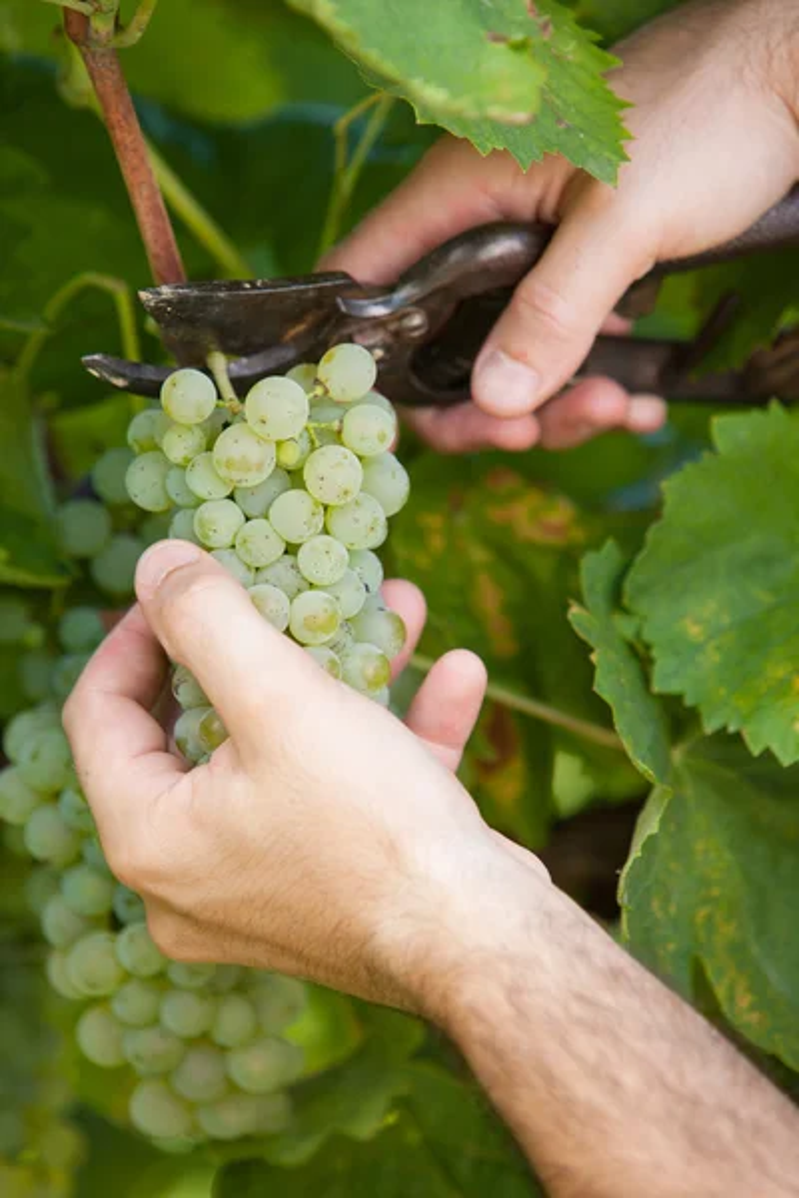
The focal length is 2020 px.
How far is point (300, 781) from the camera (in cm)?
55.4
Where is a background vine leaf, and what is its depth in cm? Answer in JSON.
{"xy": [620, 665], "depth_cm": 68.0}
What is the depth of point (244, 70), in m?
0.916
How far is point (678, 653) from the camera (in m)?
0.687
